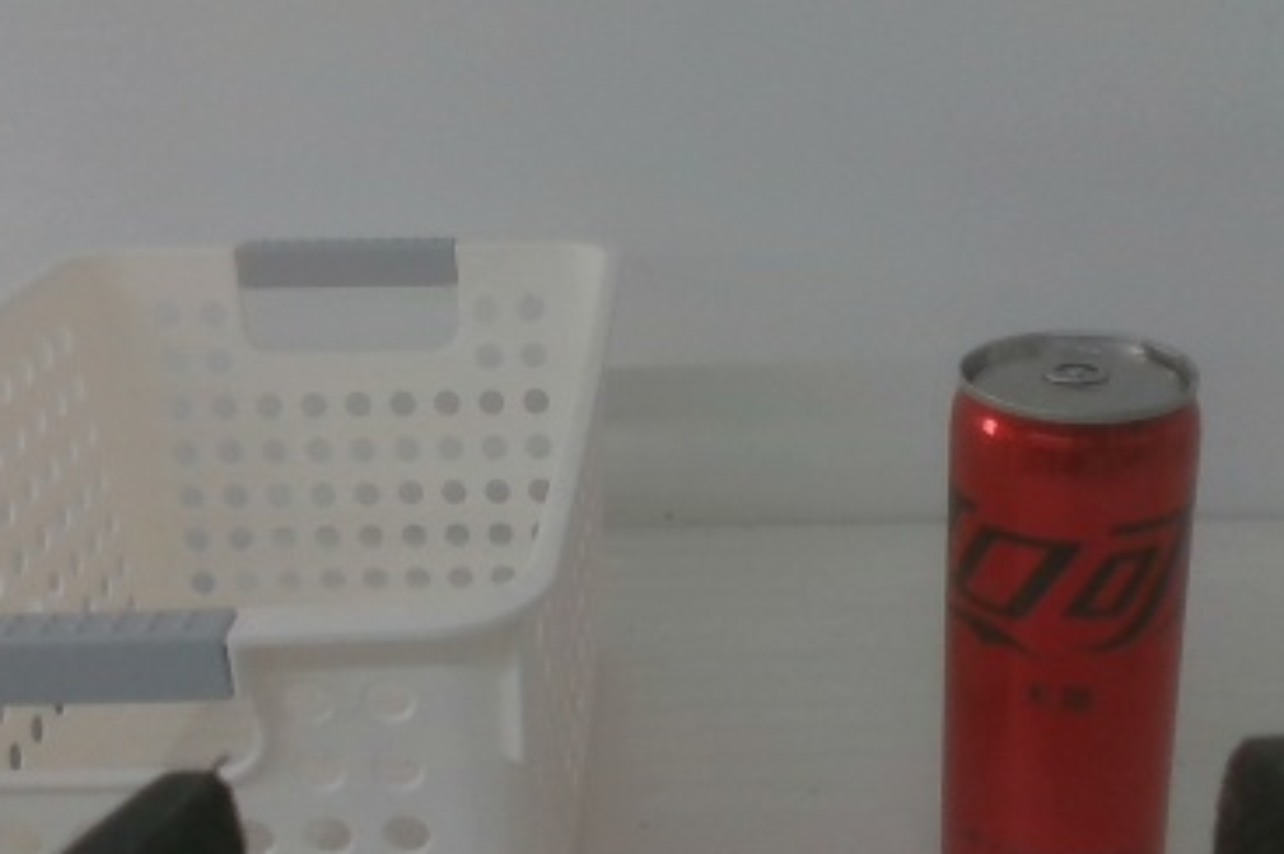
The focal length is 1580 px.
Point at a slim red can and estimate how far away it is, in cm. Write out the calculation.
Pixel: (1068, 638)
Endpoints: (947, 635), (1182, 642)
Size in the image = sqrt((1182 - 947)^2 + (642 - 635)^2) = 235 px
True size ≈ 5.3 cm
Depth = focal length * true size / size in the image = 1580 * 5.3 / 235 = 35.6 cm
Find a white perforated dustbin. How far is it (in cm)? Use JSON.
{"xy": [386, 498], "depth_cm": 54.8}
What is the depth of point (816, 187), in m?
0.599
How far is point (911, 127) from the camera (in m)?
0.589
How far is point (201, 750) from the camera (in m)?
0.303
